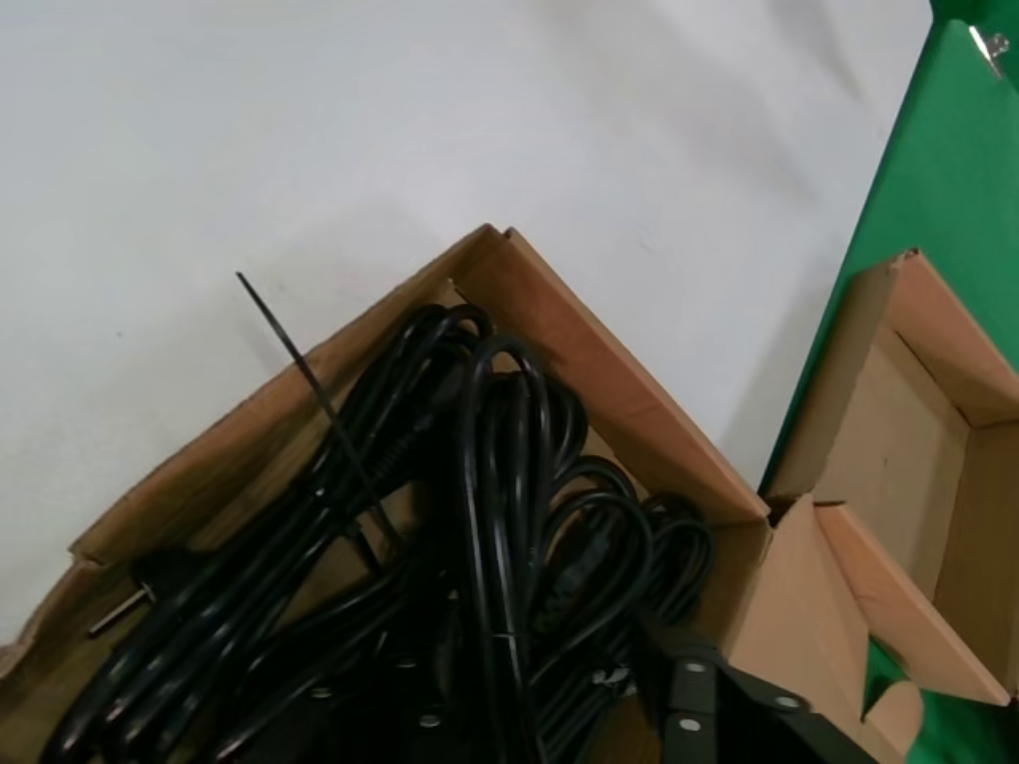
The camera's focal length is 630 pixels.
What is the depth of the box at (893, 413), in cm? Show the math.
True span ≈ 26.5 cm
Edge pixels: (893, 261), (893, 650)
Span in the image = 650 − 261 = 389 px
Depth = focal length × true span / span in the image = 630 × 26.5 / 389 = 42.9 cm
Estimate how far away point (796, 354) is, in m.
0.42
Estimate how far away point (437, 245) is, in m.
0.30
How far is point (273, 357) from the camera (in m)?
0.24
